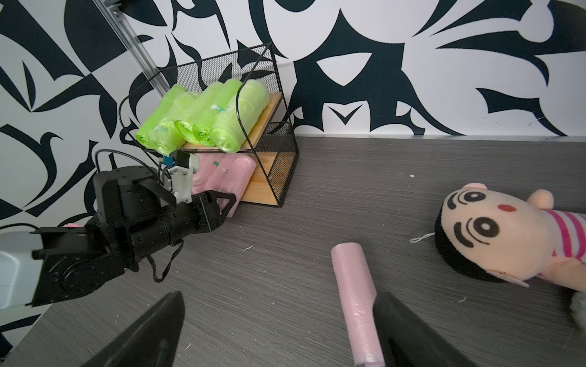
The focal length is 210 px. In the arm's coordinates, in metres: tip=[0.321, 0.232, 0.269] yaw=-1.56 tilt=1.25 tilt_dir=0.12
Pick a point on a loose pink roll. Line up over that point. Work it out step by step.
Loose pink roll: pixel (355, 286)
Spot straight below the gripper: (343, 365)
Gap right in the picture ≈ 0.036 m
Gap up in the picture ≈ 0.075 m
Picture right, in the arm's axes = (cos(yaw), sin(yaw)) = (cos(-1.56), sin(-1.56)) = (0.011, -1.000)
Picture up, in the arm's axes = (-sin(yaw), cos(yaw)) = (1.000, 0.011)
Move = gap right × picture right + gap up × picture up = 0.036 × (0.011, -1.000) + 0.075 × (1.000, 0.011) = (0.075, -0.035) m
Goal = tip + move = (0.321, 0.232) + (0.075, -0.035) = (0.396, 0.197) m
Distance to move = √(0.075² + (-0.035)²) = 0.083 m
Already lined up (within 0.02 m)? 0.083 ≥ 0.02, so no
